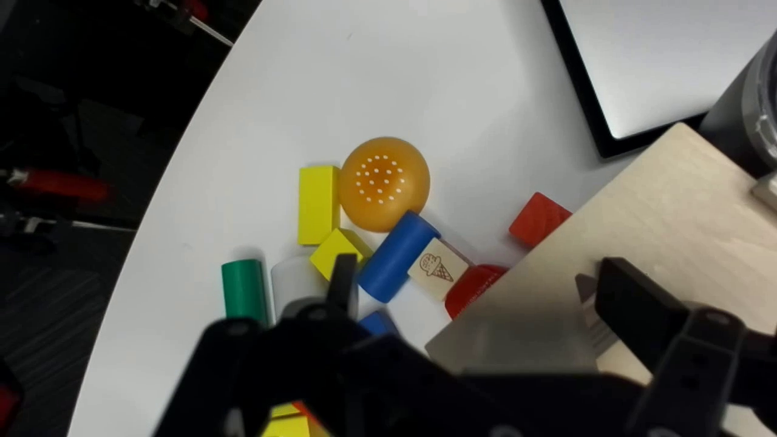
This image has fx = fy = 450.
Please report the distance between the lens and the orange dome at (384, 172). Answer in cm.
About 30.5 centimeters from the camera.
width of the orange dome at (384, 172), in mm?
That'd be about 67 millimeters.
